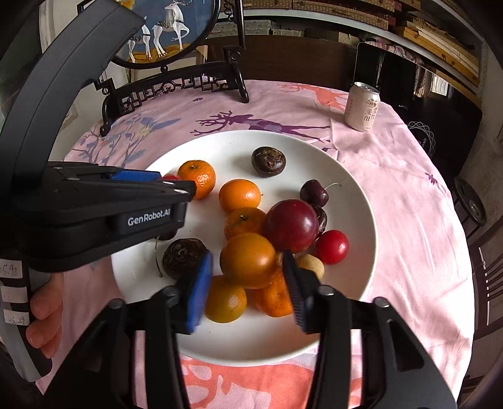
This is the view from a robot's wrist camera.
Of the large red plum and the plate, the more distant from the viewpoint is the plate.
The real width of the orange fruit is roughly 3.6 cm.
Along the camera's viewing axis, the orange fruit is 11.0 cm out.
